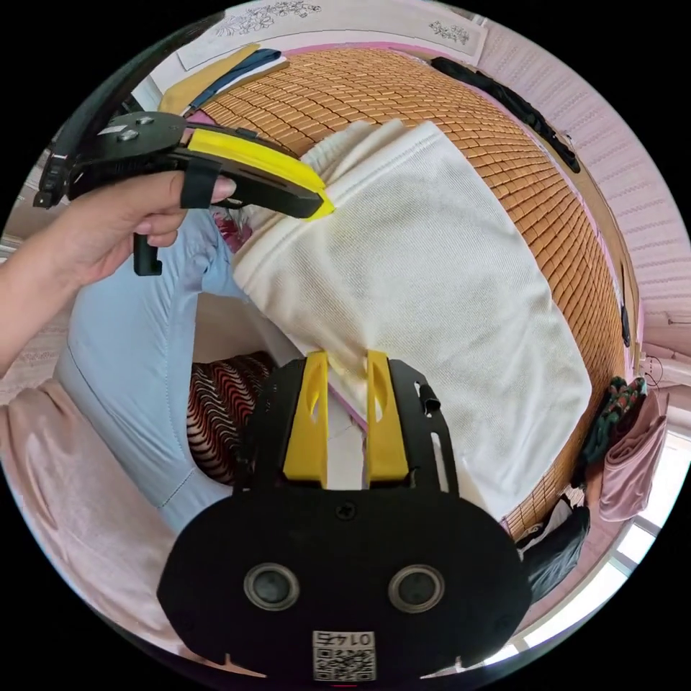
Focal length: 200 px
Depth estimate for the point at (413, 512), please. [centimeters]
That's 4.3 centimeters.
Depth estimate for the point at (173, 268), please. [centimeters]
That's 18.1 centimeters.
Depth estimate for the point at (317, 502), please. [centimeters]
That's 4.6 centimeters.
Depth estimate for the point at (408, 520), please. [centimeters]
That's 4.1 centimeters.
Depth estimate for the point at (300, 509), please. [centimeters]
That's 4.4 centimeters.
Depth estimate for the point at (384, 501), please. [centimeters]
That's 4.6 centimeters.
